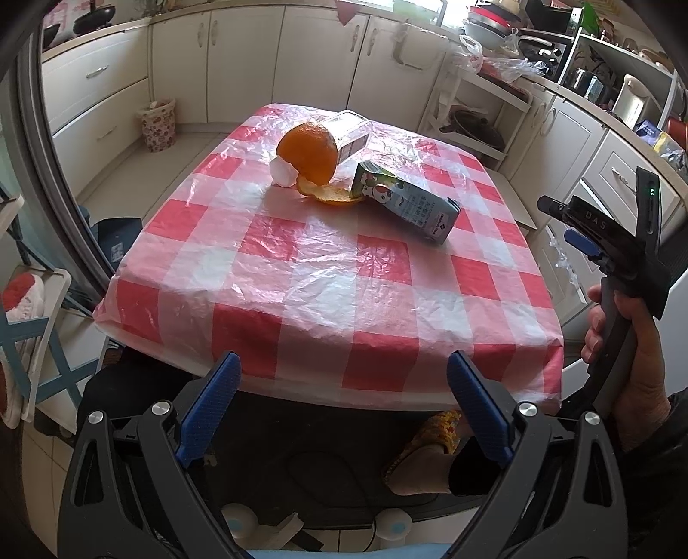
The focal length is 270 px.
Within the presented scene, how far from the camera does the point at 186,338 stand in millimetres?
188

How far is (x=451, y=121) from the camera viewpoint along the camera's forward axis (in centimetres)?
97.0

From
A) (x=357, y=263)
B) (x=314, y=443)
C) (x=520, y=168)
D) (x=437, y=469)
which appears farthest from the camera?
(x=520, y=168)

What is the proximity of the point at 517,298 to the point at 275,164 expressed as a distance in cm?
32.3

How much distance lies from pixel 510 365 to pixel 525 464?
0.708ft

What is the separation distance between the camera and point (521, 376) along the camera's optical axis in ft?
0.716

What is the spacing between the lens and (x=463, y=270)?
0.272 metres

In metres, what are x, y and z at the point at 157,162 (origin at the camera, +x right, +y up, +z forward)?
(-0.905, 0.572, 0.973)

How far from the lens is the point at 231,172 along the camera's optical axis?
0.297 metres

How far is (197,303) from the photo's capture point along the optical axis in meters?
0.185

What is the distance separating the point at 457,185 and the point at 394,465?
1.861 feet

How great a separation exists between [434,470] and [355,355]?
339mm

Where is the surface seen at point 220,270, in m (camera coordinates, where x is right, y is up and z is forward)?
(-0.103, 0.007, 0.207)

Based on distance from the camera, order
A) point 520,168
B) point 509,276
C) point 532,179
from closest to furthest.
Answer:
point 509,276 → point 532,179 → point 520,168

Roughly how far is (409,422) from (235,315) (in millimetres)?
550

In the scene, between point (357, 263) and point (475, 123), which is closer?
point (357, 263)

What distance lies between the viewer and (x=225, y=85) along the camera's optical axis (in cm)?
95.7

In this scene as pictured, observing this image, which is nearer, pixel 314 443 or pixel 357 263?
pixel 357 263

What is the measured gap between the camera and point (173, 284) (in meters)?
0.188

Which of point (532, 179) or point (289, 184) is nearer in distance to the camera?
point (289, 184)

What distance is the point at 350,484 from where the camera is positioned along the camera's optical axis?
1.489 ft

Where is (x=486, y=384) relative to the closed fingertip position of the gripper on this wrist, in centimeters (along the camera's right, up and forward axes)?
(5.4, -0.4, -4.9)

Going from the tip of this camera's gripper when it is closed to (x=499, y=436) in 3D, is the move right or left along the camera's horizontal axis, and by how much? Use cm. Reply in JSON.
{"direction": "right", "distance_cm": 4.9}

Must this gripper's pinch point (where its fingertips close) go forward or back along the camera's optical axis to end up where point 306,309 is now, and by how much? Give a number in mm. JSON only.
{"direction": "forward", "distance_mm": 73}

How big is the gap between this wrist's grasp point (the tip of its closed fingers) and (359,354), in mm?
74

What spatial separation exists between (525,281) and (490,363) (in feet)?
0.475

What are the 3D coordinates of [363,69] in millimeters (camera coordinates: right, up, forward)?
(96, 936, 909)
